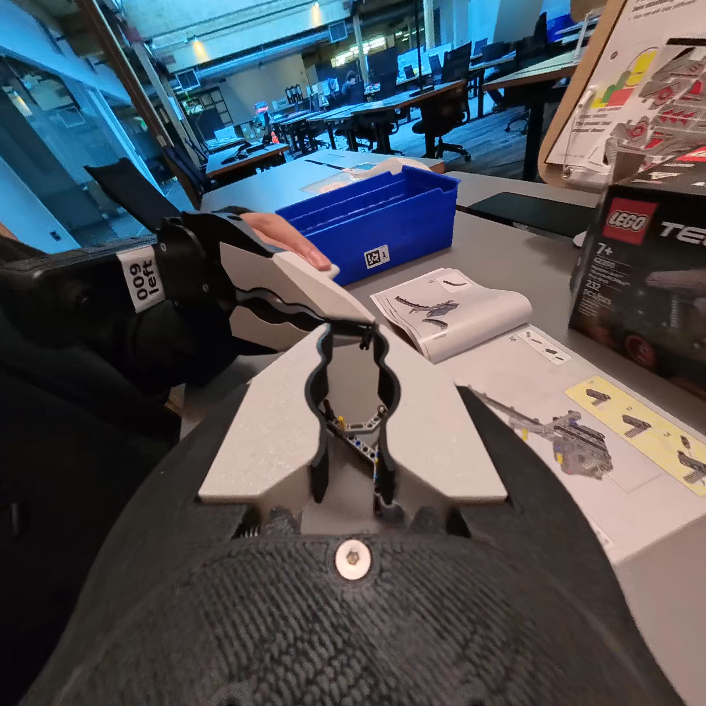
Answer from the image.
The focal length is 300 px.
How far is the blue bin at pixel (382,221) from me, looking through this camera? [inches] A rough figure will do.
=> 18 in
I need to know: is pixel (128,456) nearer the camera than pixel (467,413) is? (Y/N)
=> N
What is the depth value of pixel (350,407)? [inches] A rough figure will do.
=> 12 in
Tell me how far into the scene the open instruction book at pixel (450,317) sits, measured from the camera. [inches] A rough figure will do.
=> 13 in
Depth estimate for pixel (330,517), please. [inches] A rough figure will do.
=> 9 in
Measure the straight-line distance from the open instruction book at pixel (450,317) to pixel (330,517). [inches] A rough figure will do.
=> 9 in
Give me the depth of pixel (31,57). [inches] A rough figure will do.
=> 143 in
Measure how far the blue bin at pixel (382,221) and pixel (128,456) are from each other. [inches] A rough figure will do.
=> 17 in
